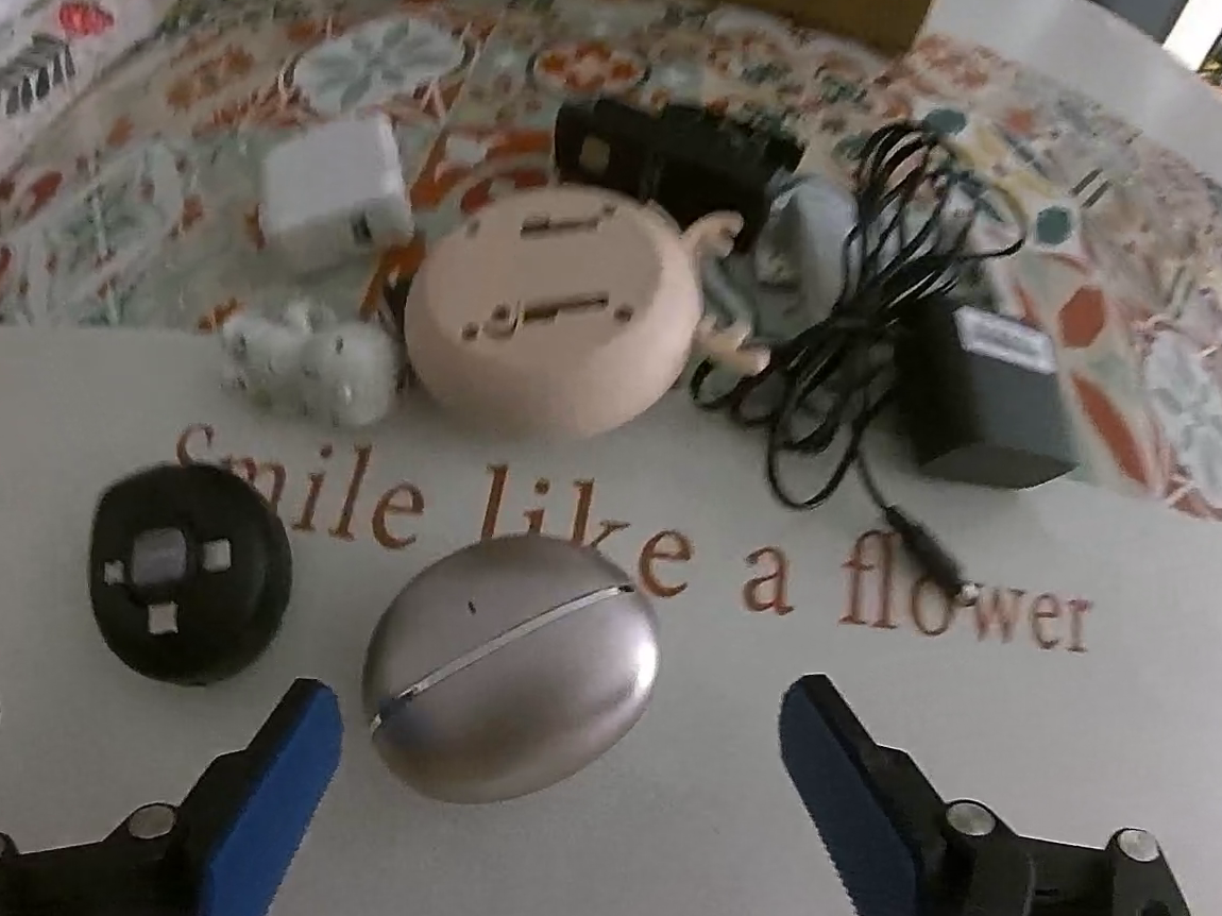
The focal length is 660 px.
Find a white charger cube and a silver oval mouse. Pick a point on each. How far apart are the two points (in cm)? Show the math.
White charger cube: pixel (334, 194), depth ≈ 16.2 cm
Silver oval mouse: pixel (510, 664), depth ≈ 12.1 cm
Offset across the image ≈ 13.0 cm
Depth offset = 16.2 - 12.1 = 4.1 cm
Straight-line distance = sqrt(offset across the image^2 + depth offset^2) = sqrt(13.0^2 + 4.1^2) = 13.6 cm
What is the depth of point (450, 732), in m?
0.118
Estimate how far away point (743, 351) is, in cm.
14.2
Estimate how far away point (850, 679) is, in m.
0.146
